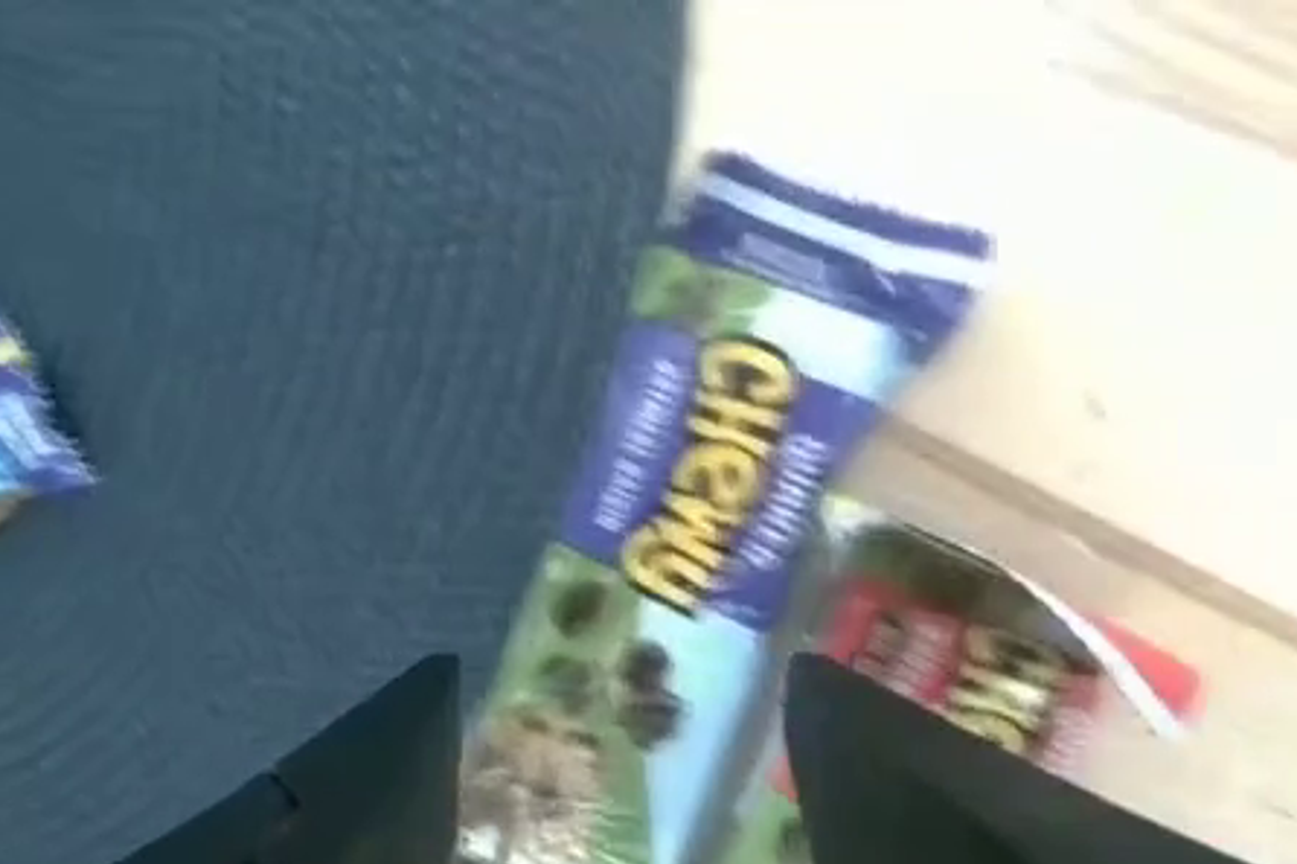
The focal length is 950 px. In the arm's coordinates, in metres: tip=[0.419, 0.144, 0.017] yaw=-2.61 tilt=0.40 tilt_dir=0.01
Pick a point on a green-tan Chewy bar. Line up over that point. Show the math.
Green-tan Chewy bar: at (693, 525)
Going straight down, the gripper lands at: (659, 652)
Offset right in the image ≈ 0.004 m
Offset up in the image ≈ 0.016 m
Image right, in the arm's axes = (cos(yaw), sin(yaw)) = (cos(-2.61), sin(-2.61)) = (-0.862, -0.507)
Image up, in the arm's axes = (-sin(yaw), cos(yaw)) = (0.507, -0.862)
Move = offset right × image right + offset up × image up = 0.004 × (-0.862, -0.507) + 0.016 × (0.507, -0.862) = (0.005, -0.016) m
Target = tip + move = (0.419, 0.144) + (0.005, -0.016) = (0.424, 0.128) m
Distance to move = √(0.005² + (-0.016)²) = 0.017 m
Lined up before moving (within 0.02 m)? 0.017 < 0.02, so yes
